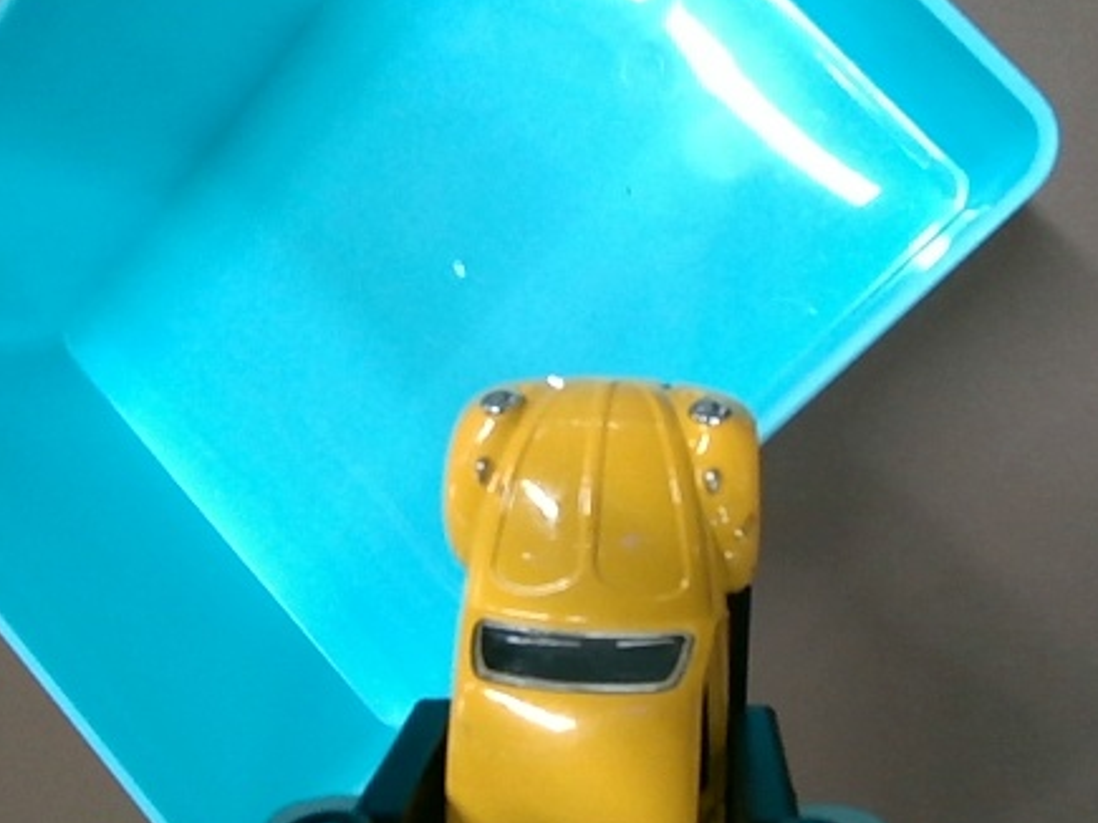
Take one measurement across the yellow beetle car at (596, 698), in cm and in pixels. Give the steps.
Physical span ≈ 3.9 cm
Opposite edges: (451, 697), (726, 699)
Span in pixels = √((726 - 451)² + (699 - 697)²) = 275 px
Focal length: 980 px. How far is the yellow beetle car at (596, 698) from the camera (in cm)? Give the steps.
Depth = focal length · physical span / span in pixels = 980 · 3.9 / 275 = 13.9 cm
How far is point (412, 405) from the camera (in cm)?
37.1
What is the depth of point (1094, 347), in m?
0.310
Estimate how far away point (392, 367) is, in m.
0.371
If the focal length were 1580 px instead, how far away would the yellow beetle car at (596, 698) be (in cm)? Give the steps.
Depth = focal length · physical span / span in pixels = 1580 · 3.9 / 275 = 22.4 cm
